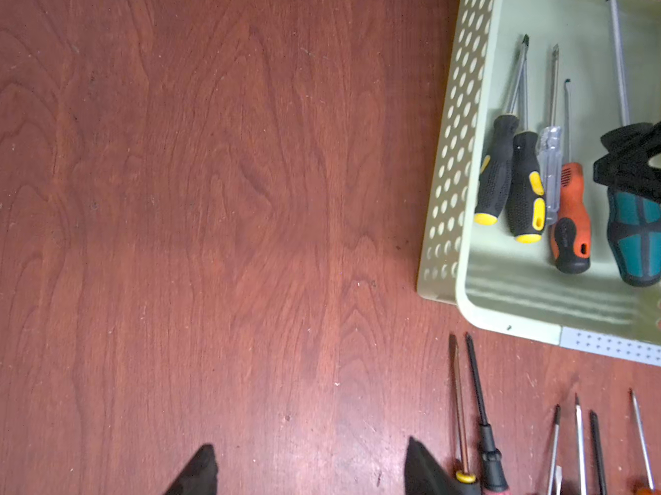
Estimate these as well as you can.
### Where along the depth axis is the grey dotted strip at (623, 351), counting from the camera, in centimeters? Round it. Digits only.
20

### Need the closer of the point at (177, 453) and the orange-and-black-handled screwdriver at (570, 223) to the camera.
point at (177, 453)

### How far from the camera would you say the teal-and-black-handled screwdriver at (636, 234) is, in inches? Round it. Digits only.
11

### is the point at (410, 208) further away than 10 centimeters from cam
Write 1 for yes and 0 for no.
1

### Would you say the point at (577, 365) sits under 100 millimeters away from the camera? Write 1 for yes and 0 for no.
0

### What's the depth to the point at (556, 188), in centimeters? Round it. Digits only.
29

